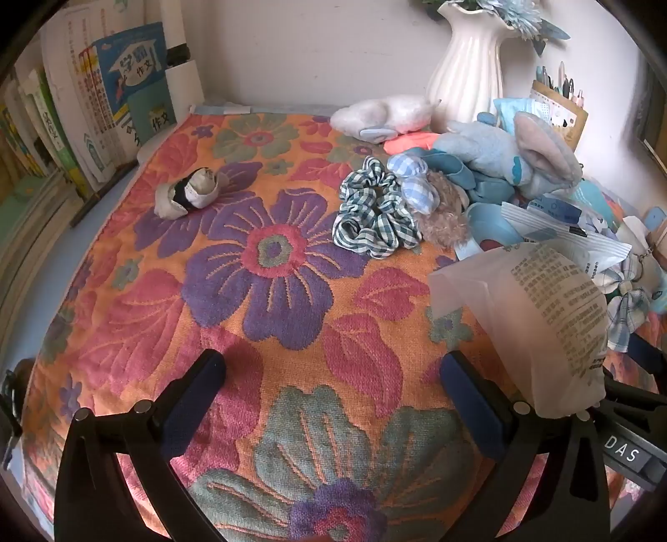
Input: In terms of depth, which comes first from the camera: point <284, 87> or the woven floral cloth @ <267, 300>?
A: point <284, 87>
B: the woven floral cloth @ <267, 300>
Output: B: the woven floral cloth @ <267, 300>
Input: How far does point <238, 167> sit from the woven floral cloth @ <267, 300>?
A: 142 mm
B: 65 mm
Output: A: 142 mm
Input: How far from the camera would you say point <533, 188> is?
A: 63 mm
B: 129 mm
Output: B: 129 mm
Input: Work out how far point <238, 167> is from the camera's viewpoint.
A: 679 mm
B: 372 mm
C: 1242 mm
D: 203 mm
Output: D: 203 mm
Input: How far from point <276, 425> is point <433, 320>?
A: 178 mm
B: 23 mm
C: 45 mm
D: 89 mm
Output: D: 89 mm
